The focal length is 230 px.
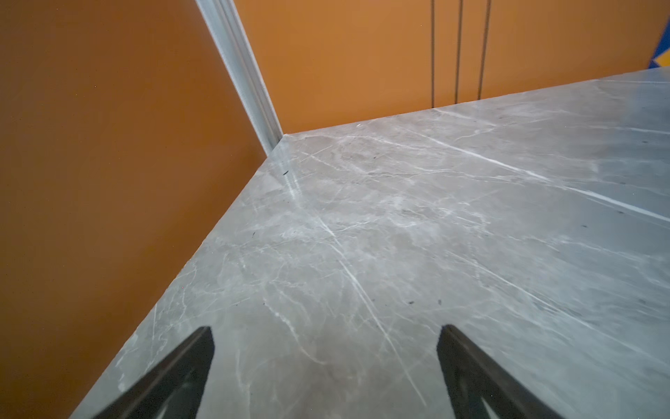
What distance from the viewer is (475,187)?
250 millimetres

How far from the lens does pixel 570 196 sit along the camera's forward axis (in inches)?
8.22

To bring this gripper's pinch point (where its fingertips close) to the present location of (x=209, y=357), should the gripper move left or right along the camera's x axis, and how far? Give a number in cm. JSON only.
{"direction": "left", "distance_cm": 4.6}

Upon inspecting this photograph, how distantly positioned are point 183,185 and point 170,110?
10.1 centimetres

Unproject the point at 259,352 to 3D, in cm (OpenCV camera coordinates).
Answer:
(-5.3, 10.9, 18.6)

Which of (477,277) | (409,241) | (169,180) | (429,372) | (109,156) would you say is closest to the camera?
(429,372)

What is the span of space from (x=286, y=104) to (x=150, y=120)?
0.260 m

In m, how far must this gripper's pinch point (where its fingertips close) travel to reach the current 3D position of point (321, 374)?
0.091

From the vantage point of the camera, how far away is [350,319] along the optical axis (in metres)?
0.184

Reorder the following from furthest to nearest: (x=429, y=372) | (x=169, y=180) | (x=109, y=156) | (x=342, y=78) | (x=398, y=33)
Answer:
(x=342, y=78)
(x=398, y=33)
(x=169, y=180)
(x=109, y=156)
(x=429, y=372)

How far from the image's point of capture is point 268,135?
0.528 metres

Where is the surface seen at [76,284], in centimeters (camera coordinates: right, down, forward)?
(-25.2, 7.5, 23.7)

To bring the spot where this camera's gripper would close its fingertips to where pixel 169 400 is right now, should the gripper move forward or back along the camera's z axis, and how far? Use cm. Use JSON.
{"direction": "back", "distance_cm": 2.3}

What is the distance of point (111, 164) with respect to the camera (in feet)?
0.887

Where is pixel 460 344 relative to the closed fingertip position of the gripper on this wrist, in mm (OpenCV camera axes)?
(47, -6, -13)

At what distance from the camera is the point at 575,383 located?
12.6cm

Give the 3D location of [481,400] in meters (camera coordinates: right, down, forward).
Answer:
(0.050, 0.059, 0.076)

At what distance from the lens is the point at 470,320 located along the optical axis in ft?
0.529

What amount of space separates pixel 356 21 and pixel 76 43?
1.186 feet

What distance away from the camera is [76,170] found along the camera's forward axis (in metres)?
0.242

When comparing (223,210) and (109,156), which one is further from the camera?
(223,210)

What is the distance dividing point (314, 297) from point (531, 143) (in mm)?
296

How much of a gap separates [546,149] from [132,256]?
0.491 meters

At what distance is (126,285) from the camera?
0.274 metres

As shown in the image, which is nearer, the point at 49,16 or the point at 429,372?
the point at 429,372

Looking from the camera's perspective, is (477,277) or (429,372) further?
(477,277)

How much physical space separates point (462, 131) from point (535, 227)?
0.179 m
